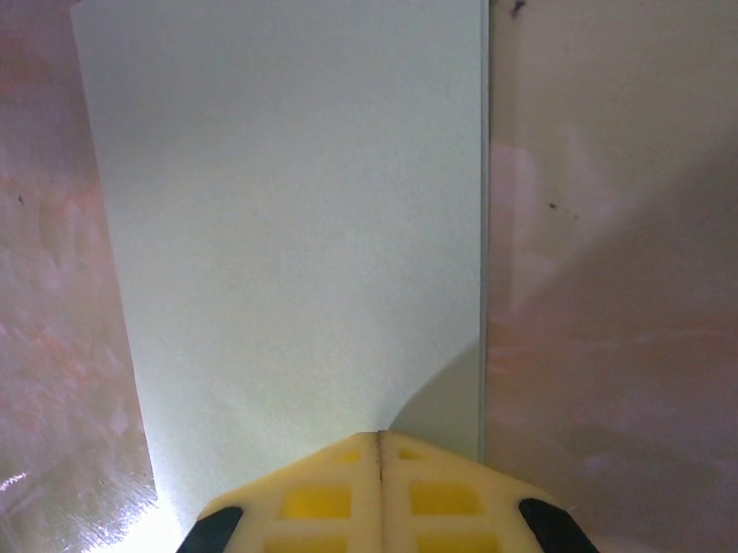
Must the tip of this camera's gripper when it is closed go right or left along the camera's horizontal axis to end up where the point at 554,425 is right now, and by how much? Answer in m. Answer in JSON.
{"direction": "right", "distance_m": 0.029}

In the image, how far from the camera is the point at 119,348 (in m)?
0.14

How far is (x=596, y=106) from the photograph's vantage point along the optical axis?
61 millimetres

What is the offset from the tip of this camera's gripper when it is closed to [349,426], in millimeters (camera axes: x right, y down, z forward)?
(-7, -4, 5)

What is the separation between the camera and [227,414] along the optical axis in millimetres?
119

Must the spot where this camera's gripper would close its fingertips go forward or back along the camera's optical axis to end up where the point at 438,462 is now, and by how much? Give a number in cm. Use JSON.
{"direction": "back", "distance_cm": 1.7}

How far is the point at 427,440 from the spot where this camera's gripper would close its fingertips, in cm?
1.1

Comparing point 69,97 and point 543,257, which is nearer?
point 543,257

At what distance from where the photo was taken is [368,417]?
0.312ft

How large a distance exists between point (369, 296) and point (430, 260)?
15 mm

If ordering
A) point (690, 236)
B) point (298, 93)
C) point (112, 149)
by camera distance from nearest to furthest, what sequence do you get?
point (690, 236)
point (298, 93)
point (112, 149)

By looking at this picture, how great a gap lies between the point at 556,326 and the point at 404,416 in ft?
0.12

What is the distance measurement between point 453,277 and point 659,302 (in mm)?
31

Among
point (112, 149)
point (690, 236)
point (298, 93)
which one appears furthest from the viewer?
point (112, 149)

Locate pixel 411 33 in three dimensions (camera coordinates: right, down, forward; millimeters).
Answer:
(6, -39, 71)

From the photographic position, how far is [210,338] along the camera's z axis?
0.378ft

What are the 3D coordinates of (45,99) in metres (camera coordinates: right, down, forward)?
(-0.093, -0.051, 0.127)

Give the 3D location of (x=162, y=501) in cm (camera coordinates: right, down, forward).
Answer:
(-7.1, 7.6, 15.0)

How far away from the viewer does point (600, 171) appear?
63 millimetres

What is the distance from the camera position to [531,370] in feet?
0.24

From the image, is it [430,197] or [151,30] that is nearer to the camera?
[430,197]

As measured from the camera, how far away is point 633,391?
0.221 ft

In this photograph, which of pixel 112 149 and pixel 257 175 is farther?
pixel 112 149

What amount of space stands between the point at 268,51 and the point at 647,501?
0.10 metres

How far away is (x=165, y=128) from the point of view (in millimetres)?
105
